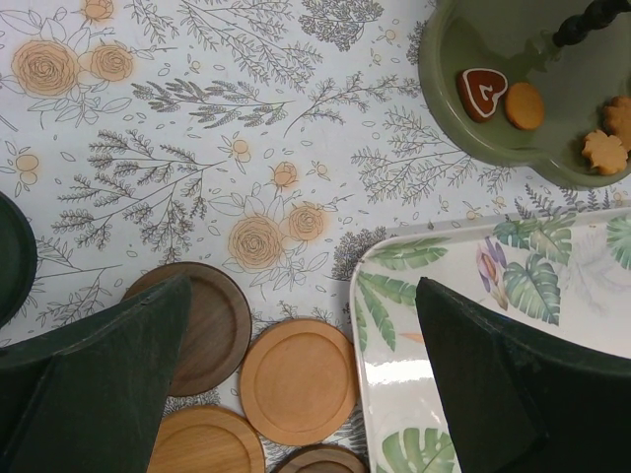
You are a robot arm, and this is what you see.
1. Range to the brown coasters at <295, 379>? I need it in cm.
27.6 cm
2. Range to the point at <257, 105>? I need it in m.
0.290 m
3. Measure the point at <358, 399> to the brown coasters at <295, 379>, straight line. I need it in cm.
5.4 cm
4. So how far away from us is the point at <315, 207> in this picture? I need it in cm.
29.6 cm
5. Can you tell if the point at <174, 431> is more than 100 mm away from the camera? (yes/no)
yes
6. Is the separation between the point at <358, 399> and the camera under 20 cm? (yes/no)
no
